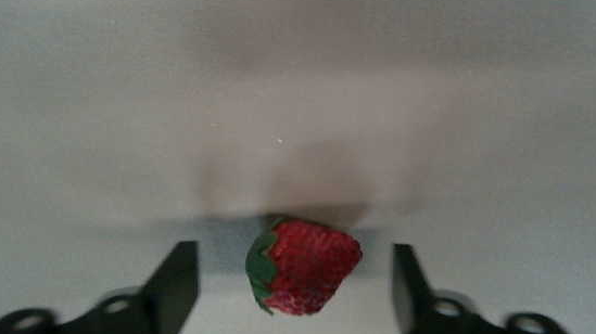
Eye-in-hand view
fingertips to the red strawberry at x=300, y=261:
3.5cm
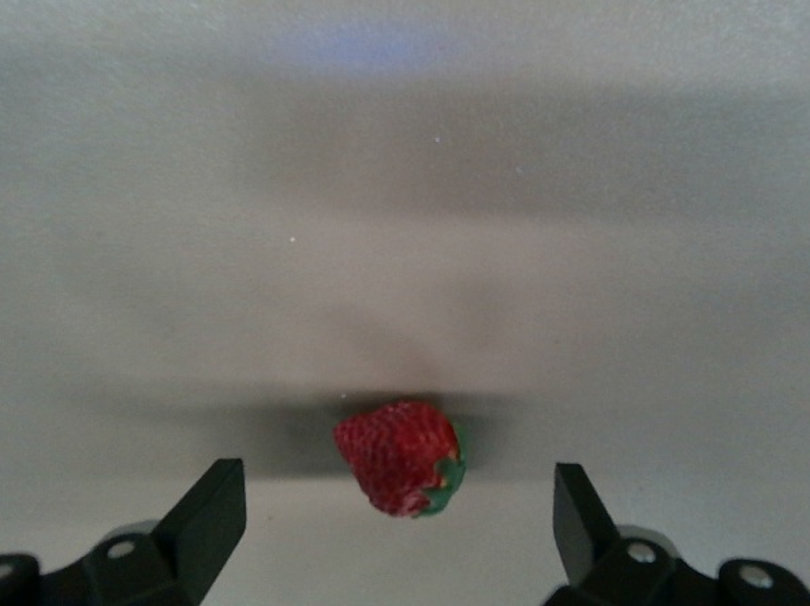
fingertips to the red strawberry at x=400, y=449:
2.3cm
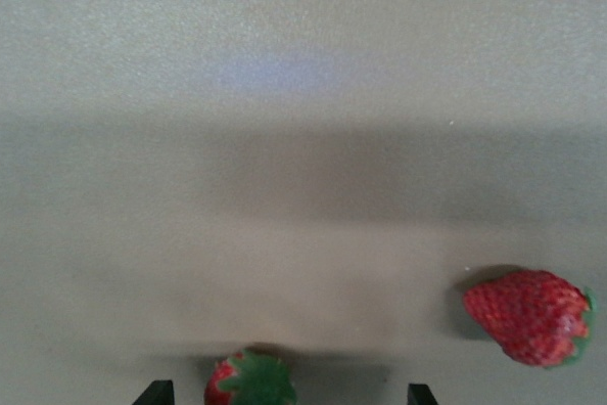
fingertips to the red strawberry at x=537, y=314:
9.7cm
